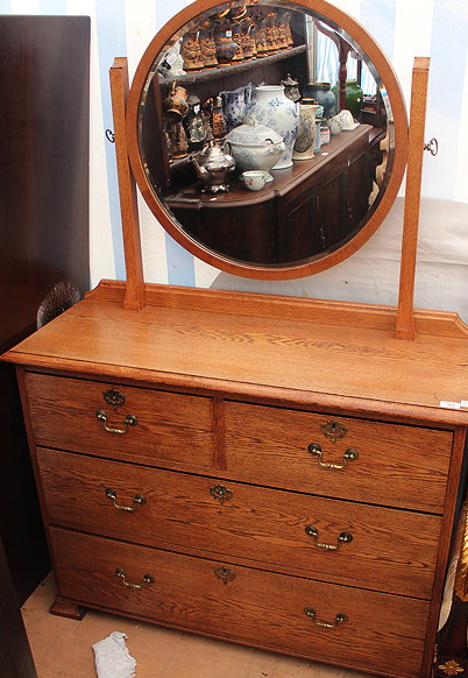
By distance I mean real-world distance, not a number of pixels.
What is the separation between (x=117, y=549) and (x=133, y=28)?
137cm

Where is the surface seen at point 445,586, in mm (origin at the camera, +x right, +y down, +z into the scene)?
(491, 575, 1685)

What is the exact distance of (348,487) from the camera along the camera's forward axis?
5.43 feet

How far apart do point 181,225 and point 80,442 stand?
616 millimetres

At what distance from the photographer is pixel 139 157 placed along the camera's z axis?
1.86 metres

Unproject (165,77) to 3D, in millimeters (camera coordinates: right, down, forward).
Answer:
(-165, -632, 1769)

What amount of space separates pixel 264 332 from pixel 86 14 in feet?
3.11

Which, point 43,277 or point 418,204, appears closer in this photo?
point 418,204

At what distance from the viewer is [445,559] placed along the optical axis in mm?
1639

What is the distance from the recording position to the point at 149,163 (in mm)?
1864

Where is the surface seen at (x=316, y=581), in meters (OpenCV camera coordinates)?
(0.20, 0.60, 1.79)

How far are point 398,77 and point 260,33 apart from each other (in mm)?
341

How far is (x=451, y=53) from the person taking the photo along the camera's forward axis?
5.41ft

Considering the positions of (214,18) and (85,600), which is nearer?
(214,18)

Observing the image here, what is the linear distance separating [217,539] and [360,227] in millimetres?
855

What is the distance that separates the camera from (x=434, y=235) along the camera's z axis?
1.82 m

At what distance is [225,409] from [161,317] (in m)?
0.39

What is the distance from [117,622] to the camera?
2.11 m

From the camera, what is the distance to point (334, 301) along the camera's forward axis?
6.25 ft

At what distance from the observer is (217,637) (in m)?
1.98
